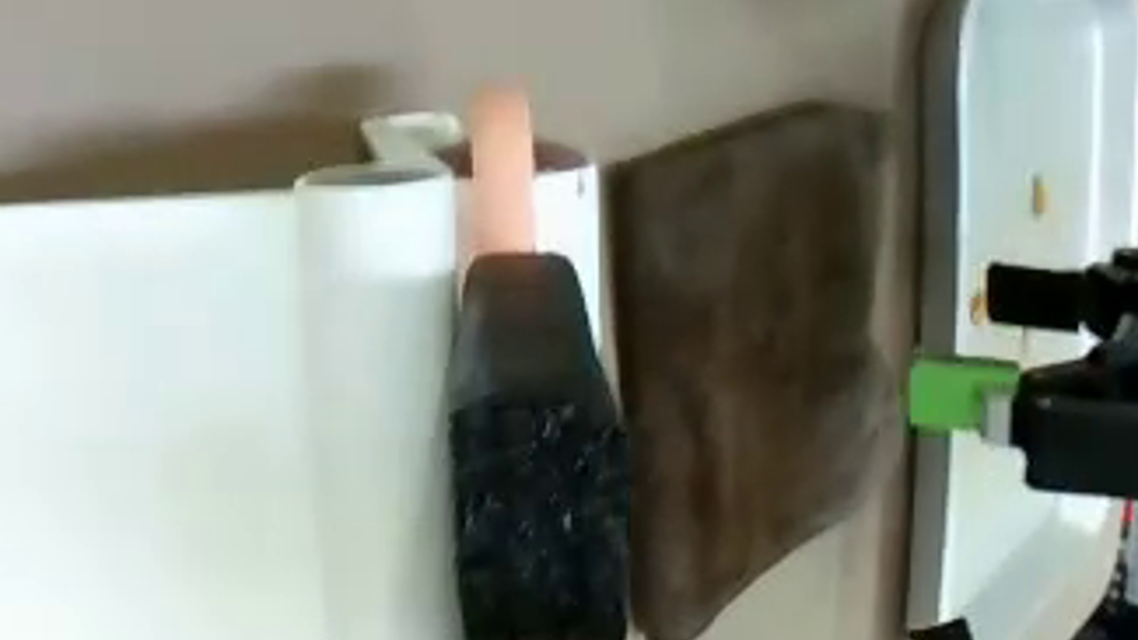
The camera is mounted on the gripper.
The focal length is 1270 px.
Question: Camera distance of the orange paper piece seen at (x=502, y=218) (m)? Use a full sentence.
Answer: The scene depth at the orange paper piece seen at (x=502, y=218) is 0.241 m.

